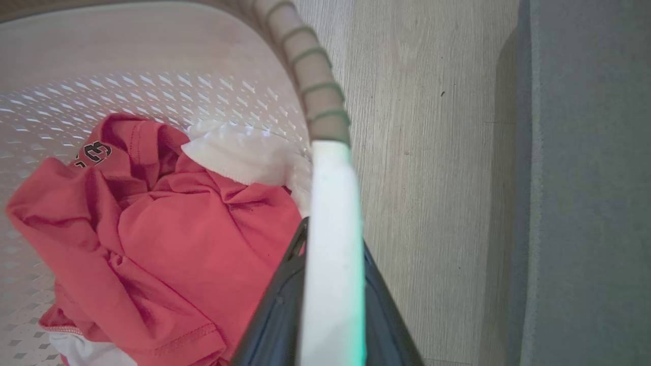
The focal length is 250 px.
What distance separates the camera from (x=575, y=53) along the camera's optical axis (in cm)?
16.2

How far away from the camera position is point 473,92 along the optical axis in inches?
13.98

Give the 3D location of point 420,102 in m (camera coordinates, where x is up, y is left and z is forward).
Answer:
(0.115, -0.141, 0.364)

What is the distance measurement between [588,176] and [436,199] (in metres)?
0.19

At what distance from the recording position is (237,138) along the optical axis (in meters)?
0.19

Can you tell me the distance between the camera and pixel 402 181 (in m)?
0.35

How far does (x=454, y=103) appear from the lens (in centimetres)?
35.6

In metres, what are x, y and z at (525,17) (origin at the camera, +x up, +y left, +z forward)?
(0.150, -0.183, 0.220)

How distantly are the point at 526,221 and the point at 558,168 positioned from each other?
0.05m

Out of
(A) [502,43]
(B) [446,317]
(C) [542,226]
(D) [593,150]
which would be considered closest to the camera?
(D) [593,150]

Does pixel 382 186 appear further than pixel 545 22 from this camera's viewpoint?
Yes

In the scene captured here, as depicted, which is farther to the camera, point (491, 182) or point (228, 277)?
point (491, 182)

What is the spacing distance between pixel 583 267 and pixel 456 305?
198 mm

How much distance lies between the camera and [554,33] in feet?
0.59

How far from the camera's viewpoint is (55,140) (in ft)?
0.65

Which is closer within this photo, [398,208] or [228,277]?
[228,277]

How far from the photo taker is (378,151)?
0.36 metres

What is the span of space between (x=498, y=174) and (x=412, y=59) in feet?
0.68

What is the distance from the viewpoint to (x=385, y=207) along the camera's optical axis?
1.137 feet

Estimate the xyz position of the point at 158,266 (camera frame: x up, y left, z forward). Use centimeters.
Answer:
(-6.1, 11.9, 17.7)

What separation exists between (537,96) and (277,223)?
0.23m

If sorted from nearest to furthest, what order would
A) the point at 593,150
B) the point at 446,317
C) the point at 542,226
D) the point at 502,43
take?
the point at 593,150
the point at 542,226
the point at 446,317
the point at 502,43

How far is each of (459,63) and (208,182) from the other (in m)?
0.38
